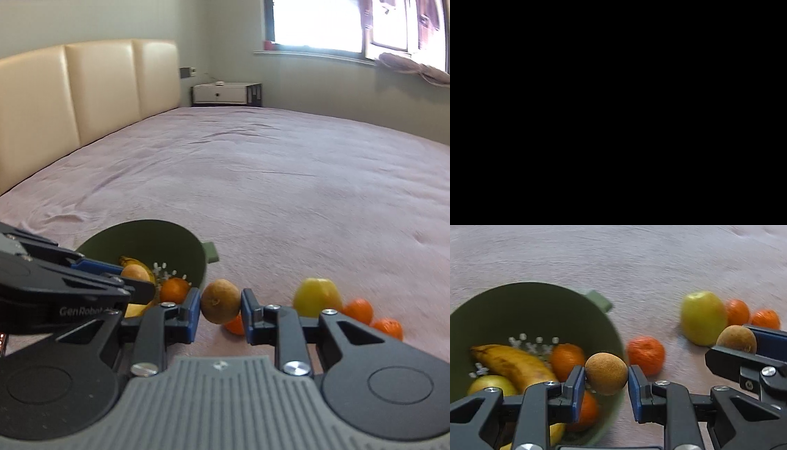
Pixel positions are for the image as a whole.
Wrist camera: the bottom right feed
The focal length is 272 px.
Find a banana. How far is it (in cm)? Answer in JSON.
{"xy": [513, 364], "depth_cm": 25.3}
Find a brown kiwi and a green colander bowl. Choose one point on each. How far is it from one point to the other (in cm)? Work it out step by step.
Brown kiwi: pixel (606, 373), depth ≈ 14.4 cm
Green colander bowl: pixel (462, 327), depth ≈ 26.0 cm
Difference across the image ≈ 15.7 cm
Depth difference = 26.0 - 14.4 = 11.6 cm
Straight-line distance = √(difference across the image² + depth difference²) = √(15.7² + 11.6²) = 19.5 cm
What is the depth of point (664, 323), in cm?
35.7
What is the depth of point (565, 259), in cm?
43.7
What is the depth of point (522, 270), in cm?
41.3
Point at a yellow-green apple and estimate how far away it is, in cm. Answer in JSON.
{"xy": [702, 317], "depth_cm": 31.0}
